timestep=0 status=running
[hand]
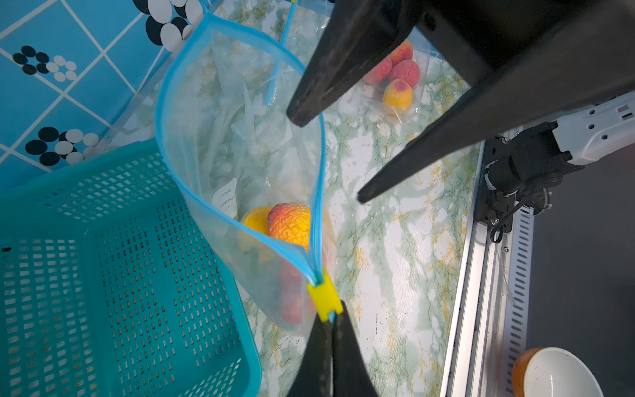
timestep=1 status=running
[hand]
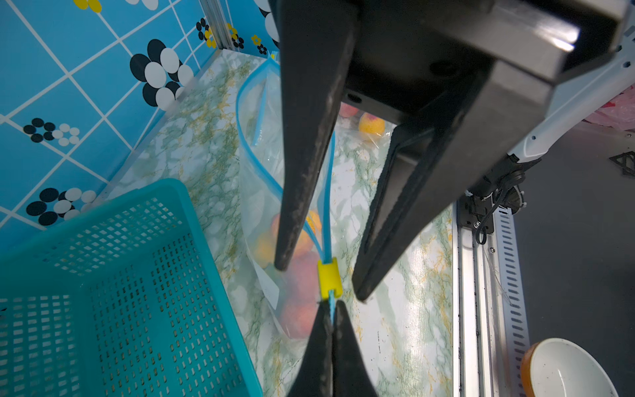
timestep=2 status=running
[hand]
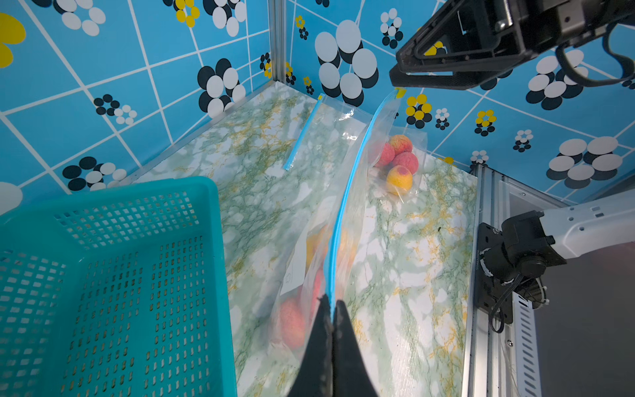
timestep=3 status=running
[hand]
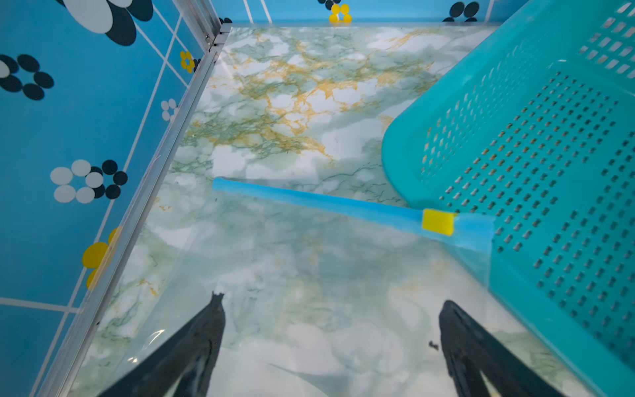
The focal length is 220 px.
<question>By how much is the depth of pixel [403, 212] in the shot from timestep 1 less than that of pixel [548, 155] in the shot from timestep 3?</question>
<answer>6.5 inches</answer>
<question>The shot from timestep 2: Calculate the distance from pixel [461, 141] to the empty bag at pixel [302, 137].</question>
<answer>18.8 inches</answer>
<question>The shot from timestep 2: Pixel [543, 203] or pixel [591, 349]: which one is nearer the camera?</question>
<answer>Pixel [591, 349]</answer>
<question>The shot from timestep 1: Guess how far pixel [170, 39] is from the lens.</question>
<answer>22.2 inches</answer>
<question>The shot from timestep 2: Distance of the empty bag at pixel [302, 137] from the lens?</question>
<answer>23.1 inches</answer>
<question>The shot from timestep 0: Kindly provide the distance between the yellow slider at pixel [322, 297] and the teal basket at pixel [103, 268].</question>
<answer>18.7 inches</answer>
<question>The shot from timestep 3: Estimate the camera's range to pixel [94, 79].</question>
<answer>9.6 inches</answer>
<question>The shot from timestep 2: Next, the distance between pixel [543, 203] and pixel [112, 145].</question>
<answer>41.9 inches</answer>
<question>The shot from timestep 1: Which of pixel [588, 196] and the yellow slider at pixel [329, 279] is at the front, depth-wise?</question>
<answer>The yellow slider at pixel [329, 279]</answer>
